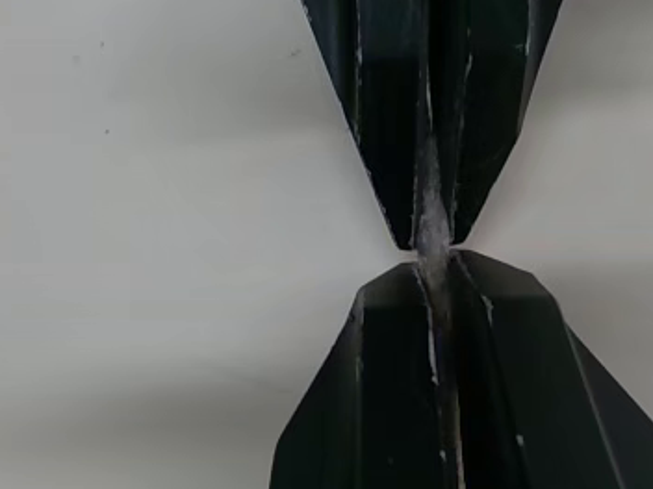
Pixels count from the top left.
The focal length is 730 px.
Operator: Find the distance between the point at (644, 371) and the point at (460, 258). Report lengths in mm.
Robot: 35
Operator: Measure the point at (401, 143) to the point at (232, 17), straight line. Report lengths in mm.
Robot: 49
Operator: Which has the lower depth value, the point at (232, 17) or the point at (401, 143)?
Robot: point at (401, 143)
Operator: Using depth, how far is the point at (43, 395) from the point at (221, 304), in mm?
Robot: 30
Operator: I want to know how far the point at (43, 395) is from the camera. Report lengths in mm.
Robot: 111
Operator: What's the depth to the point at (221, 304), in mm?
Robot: 111
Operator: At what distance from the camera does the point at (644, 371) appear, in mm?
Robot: 104
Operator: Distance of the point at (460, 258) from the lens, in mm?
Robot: 95
